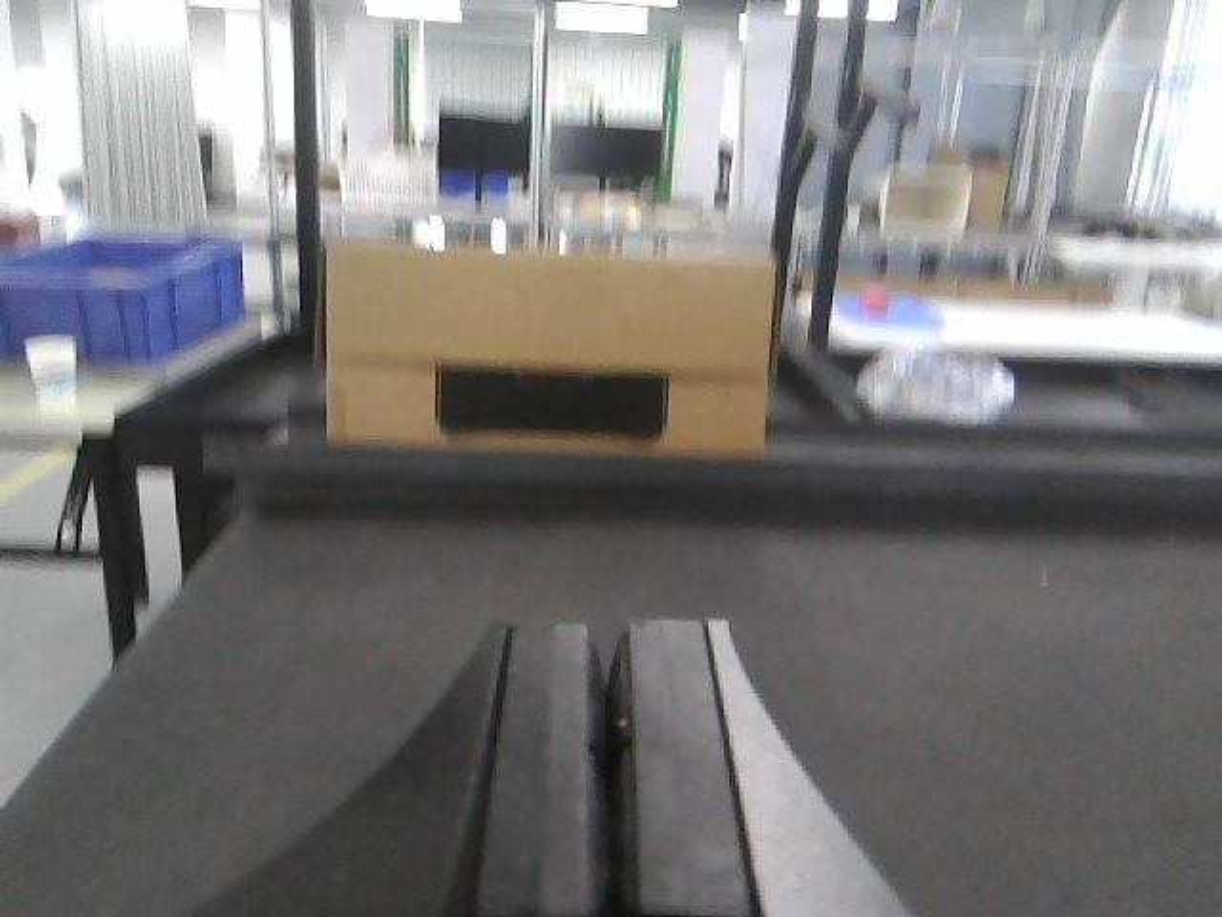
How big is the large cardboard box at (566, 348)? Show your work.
Physical size ≈ 44.0 cm
Endpoints: (330, 341), (768, 355)
Apparent size = √((768 - 330)² + (355 - 341)²) = 438 px
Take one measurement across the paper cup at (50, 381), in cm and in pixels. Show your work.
Physical size ≈ 10.3 cm
Endpoints: (50, 337), (50, 407)
Apparent size = 407 - 337 = 70 px
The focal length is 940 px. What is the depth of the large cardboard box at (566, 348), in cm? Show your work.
Distance = focal length · physical size / apparent size = 940 · 44.0 / 438 = 94.4 cm
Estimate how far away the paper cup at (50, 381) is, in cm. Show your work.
Distance = focal length · physical size / apparent size = 940 · 10.3 / 70 = 138.3 cm
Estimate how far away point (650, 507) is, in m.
0.982
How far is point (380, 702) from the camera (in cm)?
67.1
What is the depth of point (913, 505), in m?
0.996
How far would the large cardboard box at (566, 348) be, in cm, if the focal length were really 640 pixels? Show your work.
Distance = focal length · physical size / apparent size = 640 · 44.0 / 438 = 64.3 cm
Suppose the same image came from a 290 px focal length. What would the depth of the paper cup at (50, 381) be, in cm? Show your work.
Distance = focal length · physical size / apparent size = 290 · 10.3 / 70 = 42.7 cm
